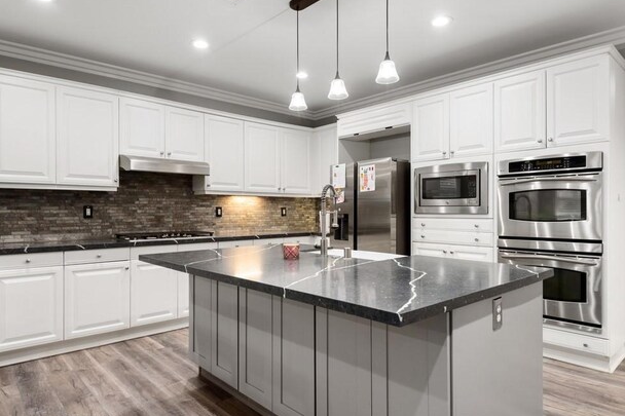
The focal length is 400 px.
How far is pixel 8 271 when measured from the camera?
3074 millimetres

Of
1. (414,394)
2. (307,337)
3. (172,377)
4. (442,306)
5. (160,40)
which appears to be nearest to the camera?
(442,306)

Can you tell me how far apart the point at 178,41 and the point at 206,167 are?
1355mm

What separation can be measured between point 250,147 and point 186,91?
37.9 inches

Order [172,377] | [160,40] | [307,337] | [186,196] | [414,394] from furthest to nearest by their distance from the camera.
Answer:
1. [186,196]
2. [160,40]
3. [172,377]
4. [307,337]
5. [414,394]

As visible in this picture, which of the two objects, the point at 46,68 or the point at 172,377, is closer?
the point at 172,377

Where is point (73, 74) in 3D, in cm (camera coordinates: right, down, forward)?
(-232, -130, 390)

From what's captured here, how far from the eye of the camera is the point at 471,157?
3592 mm

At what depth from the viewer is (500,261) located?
3.37 metres

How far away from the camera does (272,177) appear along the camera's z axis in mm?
5137

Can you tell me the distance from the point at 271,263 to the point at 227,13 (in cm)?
198

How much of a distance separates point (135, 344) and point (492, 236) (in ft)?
10.8

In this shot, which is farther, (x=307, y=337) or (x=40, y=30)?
(x=40, y=30)

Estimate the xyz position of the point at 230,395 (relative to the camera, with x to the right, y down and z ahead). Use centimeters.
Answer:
(-52, 119, 253)

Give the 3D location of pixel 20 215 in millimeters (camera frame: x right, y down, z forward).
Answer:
(-2640, 65, 3615)

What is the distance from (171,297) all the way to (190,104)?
226 cm

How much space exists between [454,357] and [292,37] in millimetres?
2876

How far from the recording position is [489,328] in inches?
62.6

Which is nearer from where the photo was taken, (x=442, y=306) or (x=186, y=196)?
(x=442, y=306)

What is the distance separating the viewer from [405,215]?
4156mm

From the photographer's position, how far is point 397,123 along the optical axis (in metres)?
4.21

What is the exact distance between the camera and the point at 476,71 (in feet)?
13.4

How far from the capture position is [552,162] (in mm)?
3095
